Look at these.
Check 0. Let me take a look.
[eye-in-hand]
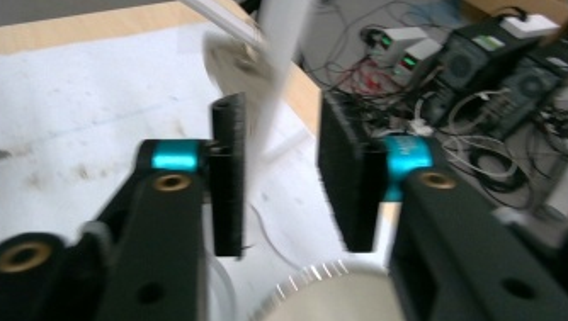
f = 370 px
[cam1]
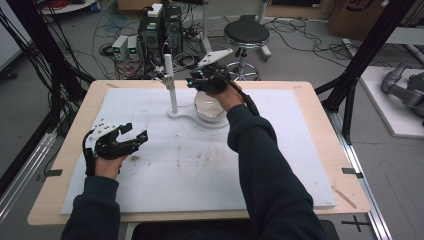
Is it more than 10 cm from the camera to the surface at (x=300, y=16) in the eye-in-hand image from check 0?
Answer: yes
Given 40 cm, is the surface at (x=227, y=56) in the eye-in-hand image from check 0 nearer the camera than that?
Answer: yes
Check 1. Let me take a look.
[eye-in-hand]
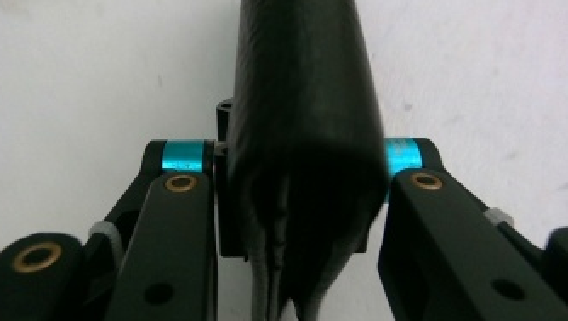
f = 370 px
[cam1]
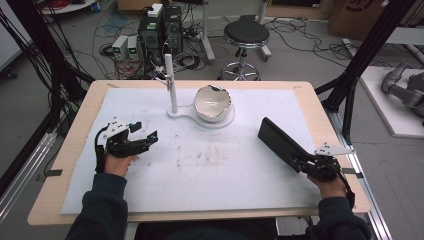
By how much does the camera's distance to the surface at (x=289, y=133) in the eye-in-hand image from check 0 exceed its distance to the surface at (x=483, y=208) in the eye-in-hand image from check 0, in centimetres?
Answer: 33.0 cm
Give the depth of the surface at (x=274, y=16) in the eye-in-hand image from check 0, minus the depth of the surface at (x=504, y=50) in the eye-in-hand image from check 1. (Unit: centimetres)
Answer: -4.4 cm
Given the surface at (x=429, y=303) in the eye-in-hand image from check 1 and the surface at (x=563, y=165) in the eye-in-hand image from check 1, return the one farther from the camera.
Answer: the surface at (x=563, y=165) in the eye-in-hand image from check 1
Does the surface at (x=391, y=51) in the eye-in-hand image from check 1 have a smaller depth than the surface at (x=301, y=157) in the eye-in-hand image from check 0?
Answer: yes
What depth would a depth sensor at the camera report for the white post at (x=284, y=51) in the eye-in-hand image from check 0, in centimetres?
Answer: 16.9 cm
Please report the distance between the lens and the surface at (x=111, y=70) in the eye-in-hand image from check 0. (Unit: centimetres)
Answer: 39.7 cm
